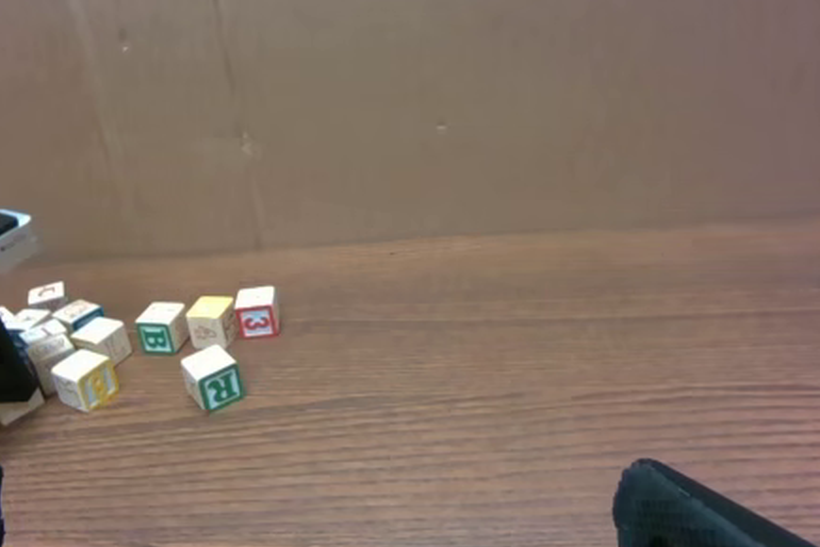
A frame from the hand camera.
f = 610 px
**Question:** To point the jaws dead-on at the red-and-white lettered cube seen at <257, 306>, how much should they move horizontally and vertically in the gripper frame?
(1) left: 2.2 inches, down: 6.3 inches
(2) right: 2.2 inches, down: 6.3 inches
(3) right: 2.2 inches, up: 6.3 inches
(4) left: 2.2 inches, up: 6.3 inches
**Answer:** 1

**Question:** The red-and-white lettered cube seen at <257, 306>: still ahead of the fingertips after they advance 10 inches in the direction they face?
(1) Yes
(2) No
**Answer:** 1

